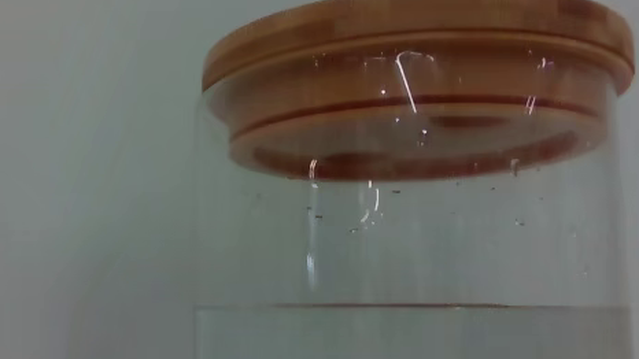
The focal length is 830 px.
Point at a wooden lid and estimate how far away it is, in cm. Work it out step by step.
Location: (449, 14)
Edge pixels: (225, 37), (633, 41)
Size in pixels = √((633 − 225)² + (41 − 37)²) = 408 px
Real size ≈ 12.7 cm
Distance = focal length × real size / size in pixels = 830 × 12.7 / 408 = 25.8 cm
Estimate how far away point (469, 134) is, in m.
0.259
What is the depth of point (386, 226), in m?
0.280
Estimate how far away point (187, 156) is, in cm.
40.4
